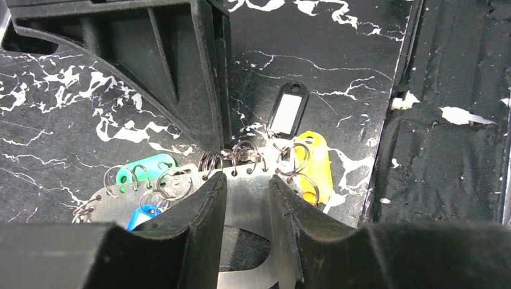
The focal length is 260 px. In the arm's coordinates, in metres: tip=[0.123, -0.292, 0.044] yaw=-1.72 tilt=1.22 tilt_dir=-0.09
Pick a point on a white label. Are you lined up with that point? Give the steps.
White label: at (291, 100)
Where the gripper would land, going straight down: (254, 186)
Gap right in the picture ≈ 0.029 m
Gap up in the picture ≈ 0.063 m
Picture right, in the arm's axes = (cos(yaw), sin(yaw)) = (cos(-1.72), sin(-1.72)) = (-0.149, -0.989)
Picture up, in the arm's axes = (-sin(yaw), cos(yaw)) = (0.989, -0.149)
Move = gap right × picture right + gap up × picture up = 0.029 × (-0.149, -0.989) + 0.063 × (0.989, -0.149) = (0.058, -0.038) m
Goal = tip + move = (0.123, -0.292) + (0.058, -0.038) = (0.181, -0.330) m
Distance to move = √(0.058² + (-0.038)²) = 0.069 m
Lined up (within 0.02 m)? 0.069 ≥ 0.02, so no
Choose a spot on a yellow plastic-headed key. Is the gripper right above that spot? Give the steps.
Yellow plastic-headed key: at (316, 171)
Where the gripper would land, going straight down: (254, 186)
Gap right in the picture ≈ 0.042 m
Gap up in the picture ≈ 0.008 m
Picture right, in the arm's axes = (cos(yaw), sin(yaw)) = (cos(-1.72), sin(-1.72)) = (-0.149, -0.989)
Picture up, in the arm's axes = (-sin(yaw), cos(yaw)) = (0.989, -0.149)
Move = gap right × picture right + gap up × picture up = 0.042 × (-0.149, -0.989) + 0.008 × (0.989, -0.149) = (0.002, -0.043) m
Goal = tip + move = (0.123, -0.292) + (0.002, -0.043) = (0.125, -0.335) m
Distance to move = √(0.002² + (-0.043)²) = 0.043 m
Lined up (within 0.02 m)? 0.043 ≥ 0.02, so no
